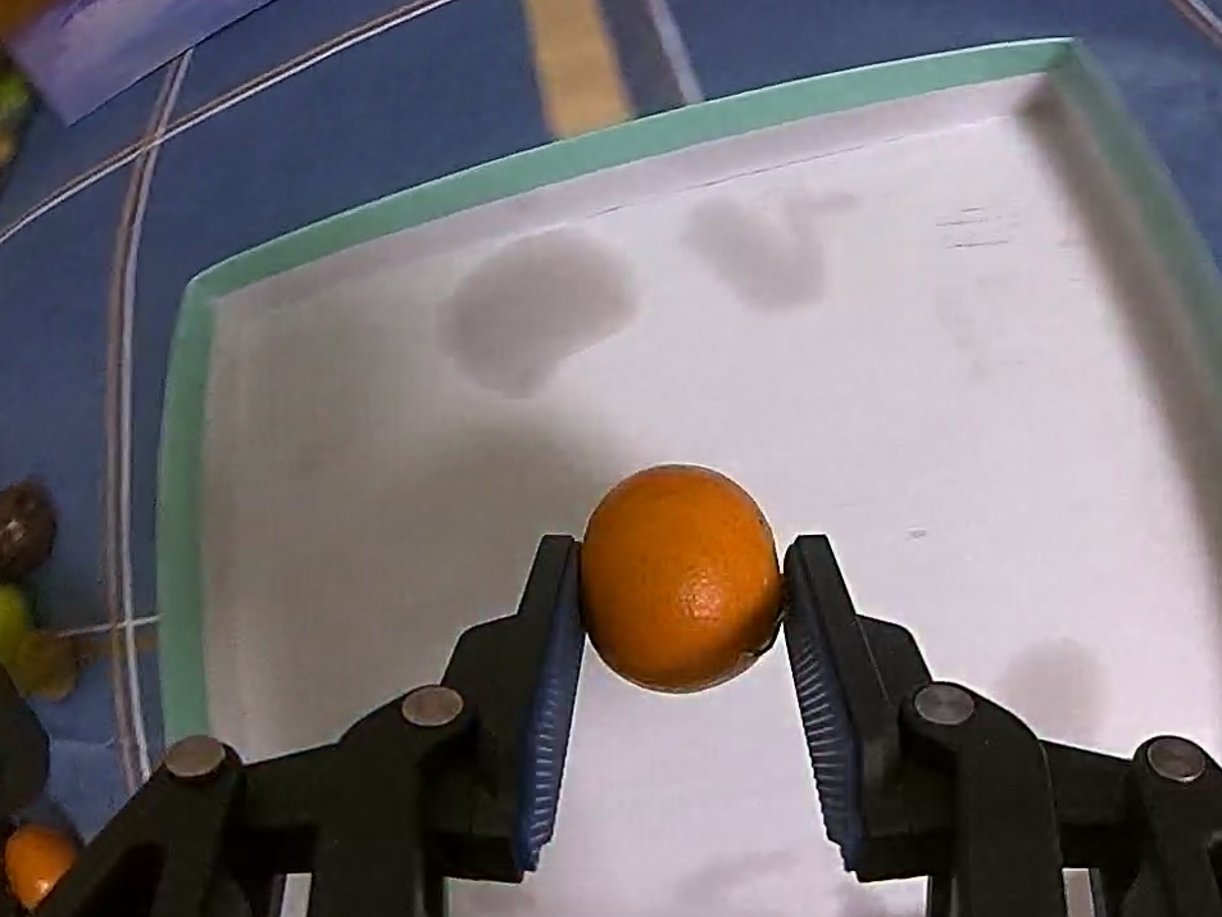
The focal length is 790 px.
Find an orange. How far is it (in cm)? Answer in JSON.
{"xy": [676, 554], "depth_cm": 10.0}
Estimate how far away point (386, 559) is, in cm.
20.2
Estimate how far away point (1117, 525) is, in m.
0.17
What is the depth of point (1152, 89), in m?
0.21
